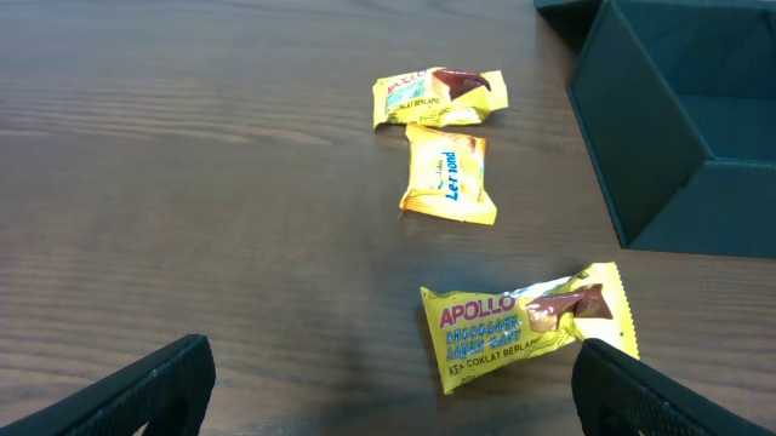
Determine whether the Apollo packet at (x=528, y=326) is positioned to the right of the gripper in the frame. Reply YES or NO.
YES
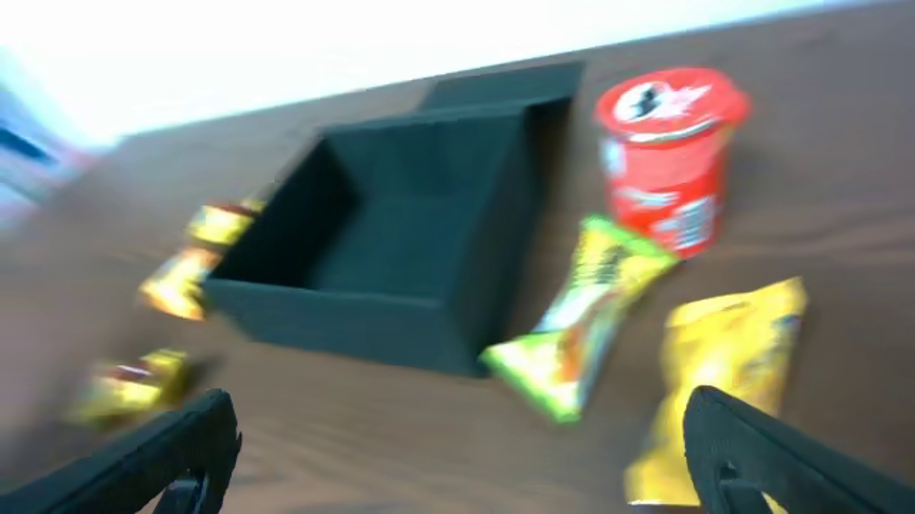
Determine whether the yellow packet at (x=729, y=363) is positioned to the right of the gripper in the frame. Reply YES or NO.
YES
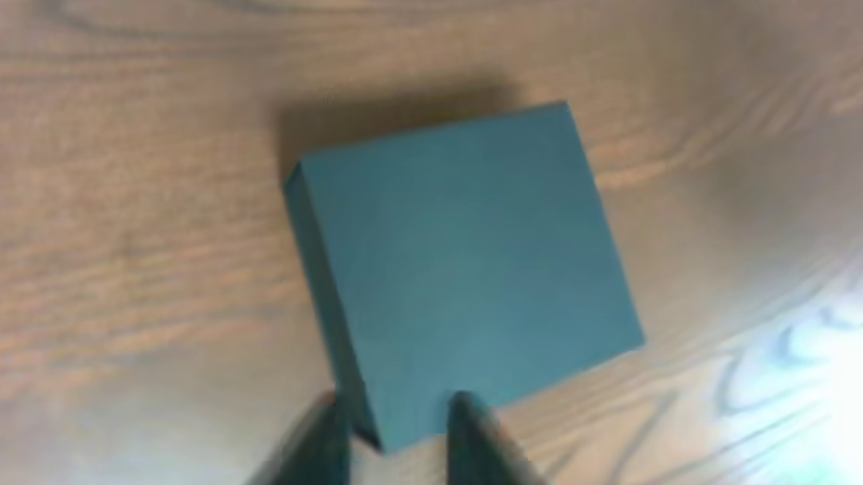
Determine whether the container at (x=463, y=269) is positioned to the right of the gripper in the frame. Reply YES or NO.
YES
